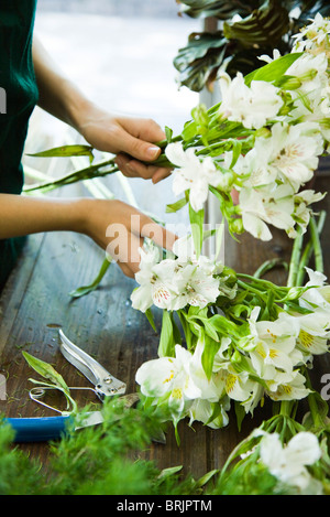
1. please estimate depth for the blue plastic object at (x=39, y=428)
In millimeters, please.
1201 mm
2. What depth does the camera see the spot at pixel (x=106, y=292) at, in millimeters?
1494 mm
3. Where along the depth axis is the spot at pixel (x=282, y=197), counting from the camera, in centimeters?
112.6 cm
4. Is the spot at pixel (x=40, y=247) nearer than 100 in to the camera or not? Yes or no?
yes
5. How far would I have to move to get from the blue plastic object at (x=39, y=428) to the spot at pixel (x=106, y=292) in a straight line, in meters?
0.340 m
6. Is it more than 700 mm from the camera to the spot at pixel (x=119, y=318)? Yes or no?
yes
